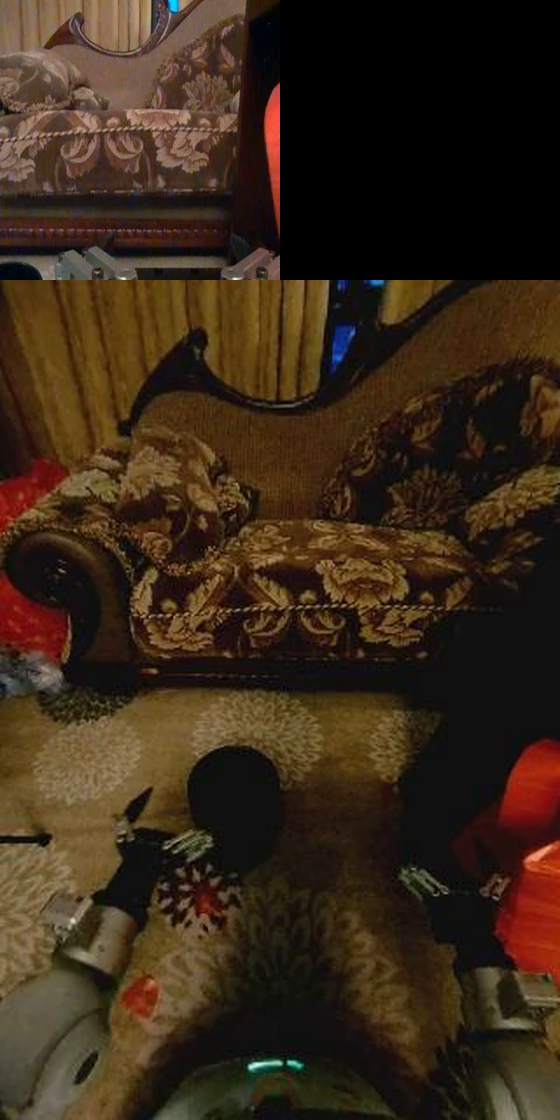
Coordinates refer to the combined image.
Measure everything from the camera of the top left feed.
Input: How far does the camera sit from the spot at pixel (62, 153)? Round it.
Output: About 0.86 m.
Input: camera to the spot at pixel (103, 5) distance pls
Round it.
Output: About 2.27 m.
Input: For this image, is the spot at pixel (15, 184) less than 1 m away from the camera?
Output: Yes.
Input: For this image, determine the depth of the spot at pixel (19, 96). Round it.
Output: About 0.97 m.
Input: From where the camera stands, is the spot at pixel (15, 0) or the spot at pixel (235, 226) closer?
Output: The spot at pixel (235, 226).
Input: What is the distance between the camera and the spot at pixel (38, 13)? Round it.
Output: About 2.33 m.
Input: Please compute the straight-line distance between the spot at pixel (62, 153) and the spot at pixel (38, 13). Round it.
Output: About 1.84 m.
